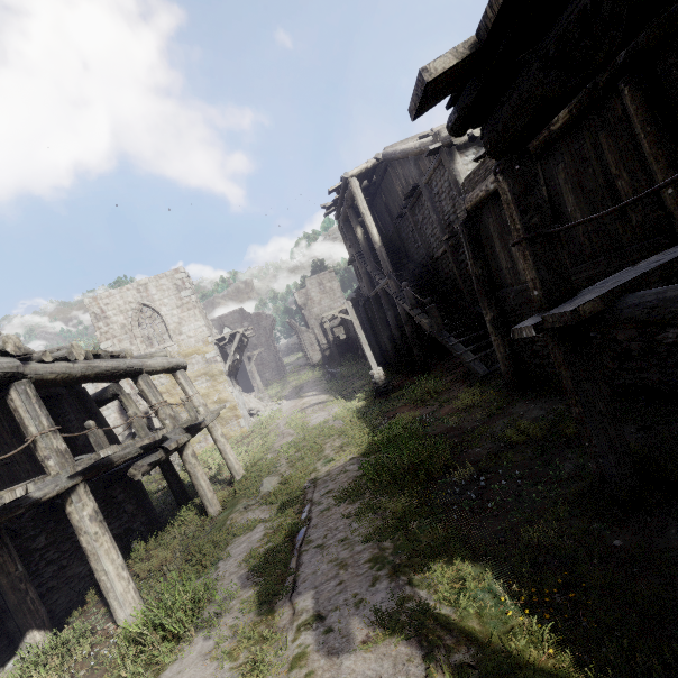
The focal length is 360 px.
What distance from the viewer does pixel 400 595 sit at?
3.77 meters

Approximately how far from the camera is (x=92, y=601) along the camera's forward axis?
301 inches

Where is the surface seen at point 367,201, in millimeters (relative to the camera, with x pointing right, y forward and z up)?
(1769, 22256, 8551)

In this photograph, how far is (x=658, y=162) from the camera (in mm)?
4461

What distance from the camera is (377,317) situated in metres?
22.0

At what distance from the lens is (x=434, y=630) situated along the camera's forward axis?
3273 mm

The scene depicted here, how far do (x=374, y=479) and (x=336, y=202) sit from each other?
1725cm

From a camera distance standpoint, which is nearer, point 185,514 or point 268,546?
point 268,546

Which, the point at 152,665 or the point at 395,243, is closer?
the point at 152,665

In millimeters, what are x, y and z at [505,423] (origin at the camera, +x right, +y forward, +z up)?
(3501, 7598, -1776)

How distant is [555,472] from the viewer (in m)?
5.27

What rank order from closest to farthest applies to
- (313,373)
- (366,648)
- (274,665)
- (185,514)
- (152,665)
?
(366,648)
(274,665)
(152,665)
(185,514)
(313,373)

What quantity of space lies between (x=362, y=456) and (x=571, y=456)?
16.5 ft

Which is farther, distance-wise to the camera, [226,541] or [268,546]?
[226,541]

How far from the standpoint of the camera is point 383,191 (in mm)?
19906

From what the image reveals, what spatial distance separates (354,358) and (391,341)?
14811 millimetres

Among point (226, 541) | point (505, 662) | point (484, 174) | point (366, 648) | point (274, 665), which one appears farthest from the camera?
point (484, 174)

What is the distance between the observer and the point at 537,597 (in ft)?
10.6

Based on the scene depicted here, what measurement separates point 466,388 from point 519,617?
8497mm

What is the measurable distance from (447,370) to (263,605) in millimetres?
12660

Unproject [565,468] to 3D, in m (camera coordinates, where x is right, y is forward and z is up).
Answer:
(3.26, 5.23, -1.87)

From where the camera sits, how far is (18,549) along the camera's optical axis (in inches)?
284

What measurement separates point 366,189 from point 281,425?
14.3 meters
